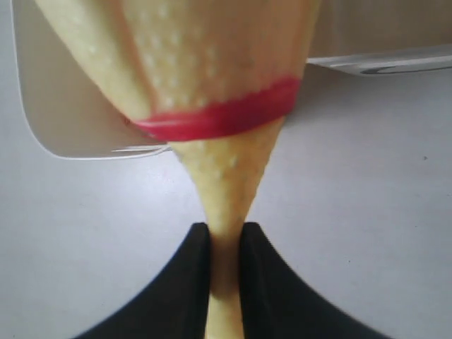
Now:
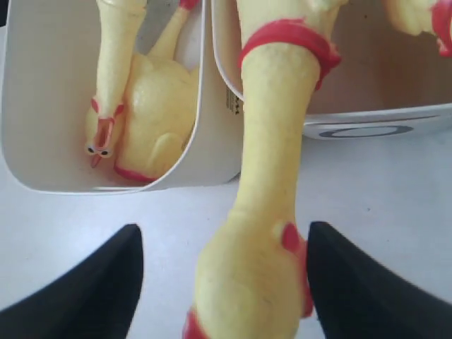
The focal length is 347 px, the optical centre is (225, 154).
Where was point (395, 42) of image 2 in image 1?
out of view
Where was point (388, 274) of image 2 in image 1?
on the gripper
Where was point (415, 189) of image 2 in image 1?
out of view
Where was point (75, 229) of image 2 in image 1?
[122, 180]
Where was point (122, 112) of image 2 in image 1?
hidden
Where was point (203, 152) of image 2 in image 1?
hidden
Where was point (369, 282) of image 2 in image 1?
on the gripper
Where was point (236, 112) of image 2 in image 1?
hidden
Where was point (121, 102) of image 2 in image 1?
hidden
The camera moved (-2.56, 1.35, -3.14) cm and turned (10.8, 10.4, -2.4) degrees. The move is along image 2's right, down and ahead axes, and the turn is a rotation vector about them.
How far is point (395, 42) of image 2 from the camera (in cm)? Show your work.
In image 1: out of view, so can't triangulate
Depth by eye ≈ 30.4 cm
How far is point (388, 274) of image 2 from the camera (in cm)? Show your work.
In image 1: it moves with the camera, so can't triangulate
Depth by eye ≈ 8.3 cm
